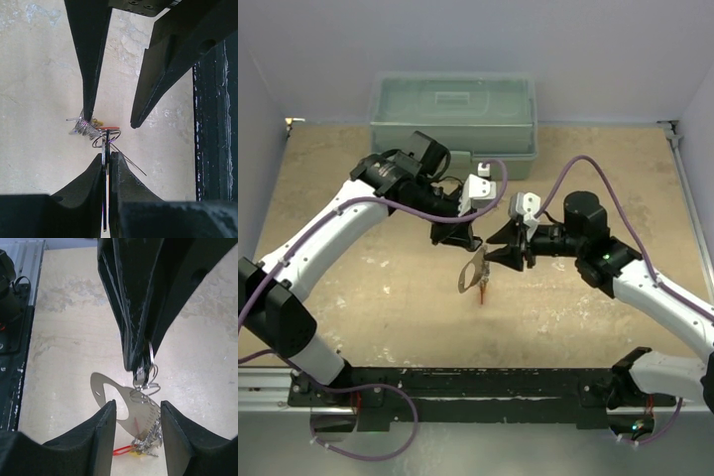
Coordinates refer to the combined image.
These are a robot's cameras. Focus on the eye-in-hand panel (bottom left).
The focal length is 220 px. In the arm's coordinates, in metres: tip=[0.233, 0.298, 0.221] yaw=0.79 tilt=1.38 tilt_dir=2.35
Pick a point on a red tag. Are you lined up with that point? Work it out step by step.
Red tag: pixel (121, 451)
Where the gripper would land if lowered vertically: (134, 450)
Gap right in the image ~ -0.020 m
Gap up in the image ~ 0.000 m
Image right, in the arm's axes = (cos(yaw), sin(yaw)) = (cos(0.79), sin(0.79)) = (0.704, 0.710)
Image up, in the arm's axes = (-sin(yaw), cos(yaw)) = (-0.710, 0.704)
Move = gap right * image right + gap up * image up = -0.020 * (0.704, 0.710) + 0.000 * (-0.710, 0.704) = (-0.014, -0.014) m
Target = tip + move = (0.233, 0.298) + (-0.014, -0.014) = (0.219, 0.284) m
Length of the move = sqrt((-0.014)**2 + (-0.014)**2) = 0.01980 m
Lined up (within 0.02 m)? 0.01980 < 0.02, so yes
